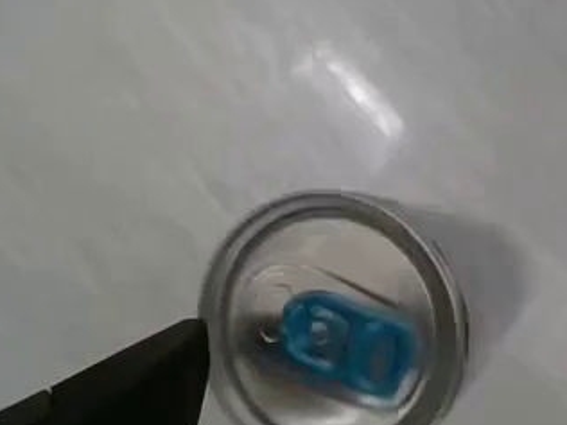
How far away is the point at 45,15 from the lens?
0.24 m

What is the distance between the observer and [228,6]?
24.3 centimetres

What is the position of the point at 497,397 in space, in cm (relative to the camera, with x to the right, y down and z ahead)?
(8.8, 7.6, 22.7)

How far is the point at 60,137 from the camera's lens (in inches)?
9.48

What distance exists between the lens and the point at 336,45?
24.0 cm

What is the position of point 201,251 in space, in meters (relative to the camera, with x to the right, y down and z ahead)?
(-0.032, 0.016, 0.236)

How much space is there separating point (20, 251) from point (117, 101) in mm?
70

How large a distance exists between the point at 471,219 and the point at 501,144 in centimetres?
3.4

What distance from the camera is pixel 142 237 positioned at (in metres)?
0.24

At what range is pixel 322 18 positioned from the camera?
241 mm

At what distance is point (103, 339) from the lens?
9.21 inches

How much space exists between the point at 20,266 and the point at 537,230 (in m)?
0.21

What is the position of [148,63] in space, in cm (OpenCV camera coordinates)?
(-5.3, -5.9, 24.2)

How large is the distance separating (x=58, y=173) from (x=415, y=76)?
0.15 meters

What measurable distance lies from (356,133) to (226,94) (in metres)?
0.05

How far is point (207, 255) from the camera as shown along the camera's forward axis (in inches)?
9.26

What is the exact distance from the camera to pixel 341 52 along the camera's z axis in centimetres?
24.0

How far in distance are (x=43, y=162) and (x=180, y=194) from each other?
5.4 cm
